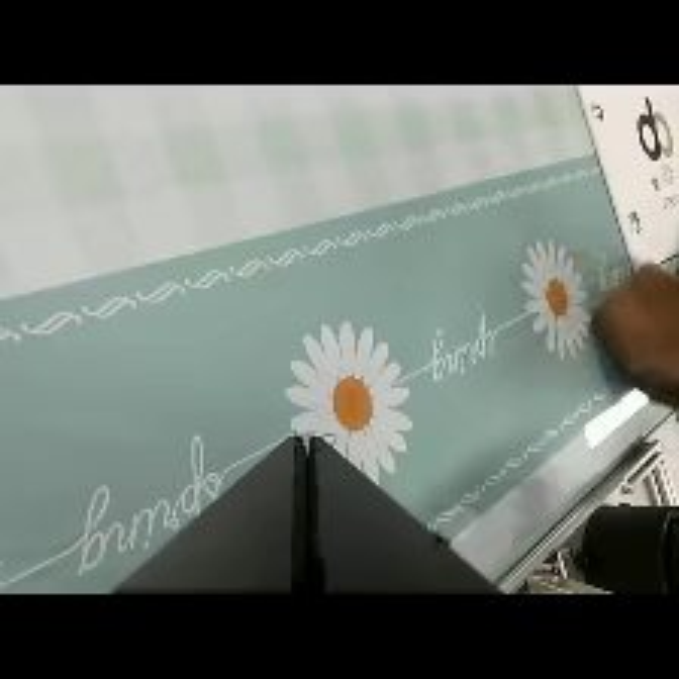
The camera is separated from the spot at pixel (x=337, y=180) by 53.4 centimetres.
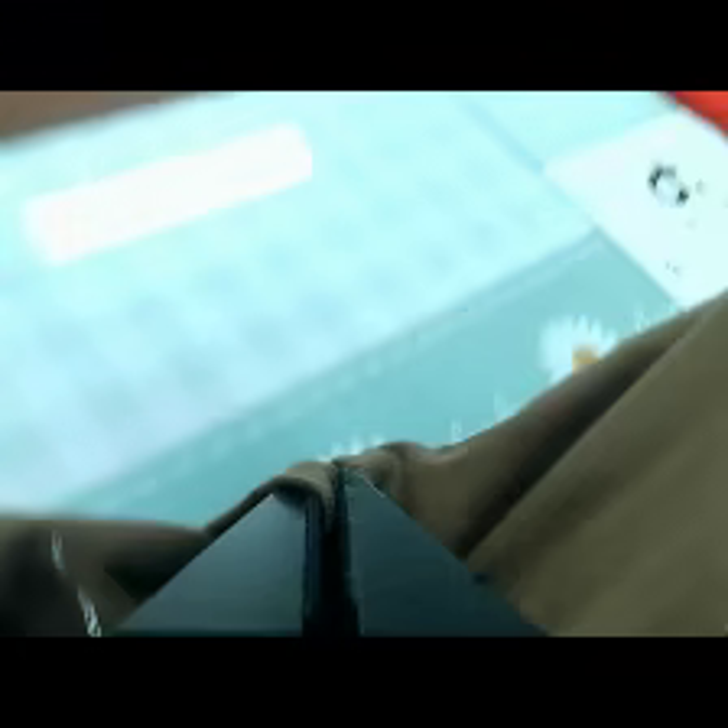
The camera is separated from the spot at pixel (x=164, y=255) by 70.8 centimetres.
